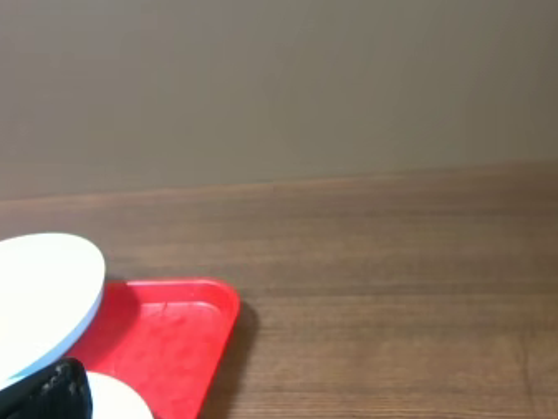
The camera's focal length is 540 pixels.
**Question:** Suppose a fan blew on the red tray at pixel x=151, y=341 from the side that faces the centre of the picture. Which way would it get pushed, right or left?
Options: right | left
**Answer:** left

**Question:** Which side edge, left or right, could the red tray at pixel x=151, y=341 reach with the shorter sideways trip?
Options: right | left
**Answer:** left

